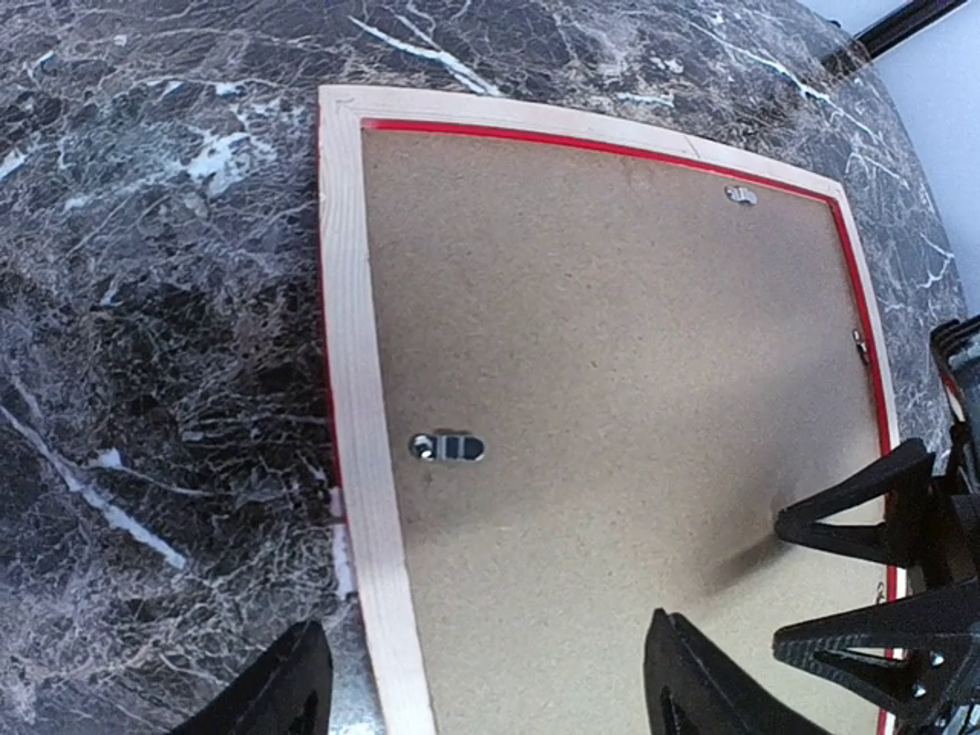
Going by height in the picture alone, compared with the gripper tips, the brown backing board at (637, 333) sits higher.
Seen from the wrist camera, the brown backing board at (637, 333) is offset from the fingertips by 6.1cm to the right.
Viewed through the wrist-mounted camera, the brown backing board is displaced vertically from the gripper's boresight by 1.8cm up.
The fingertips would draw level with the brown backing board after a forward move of 12.9cm.
